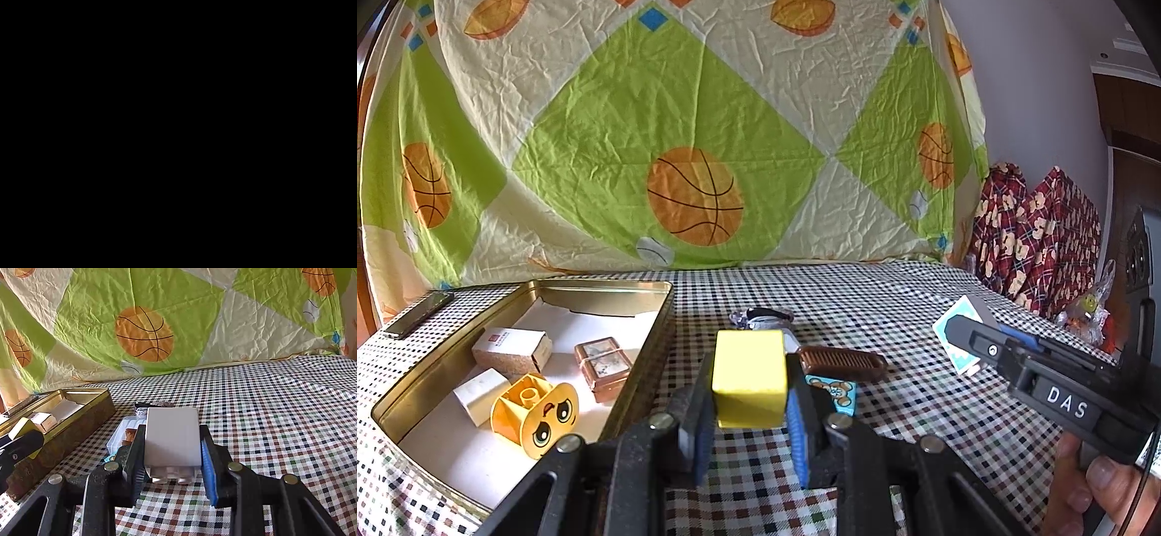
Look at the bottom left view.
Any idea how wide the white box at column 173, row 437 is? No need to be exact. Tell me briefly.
The white box at column 173, row 437 measures 3 cm across.
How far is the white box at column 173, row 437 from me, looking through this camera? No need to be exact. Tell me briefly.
The range from the camera to the white box at column 173, row 437 is 10 cm.
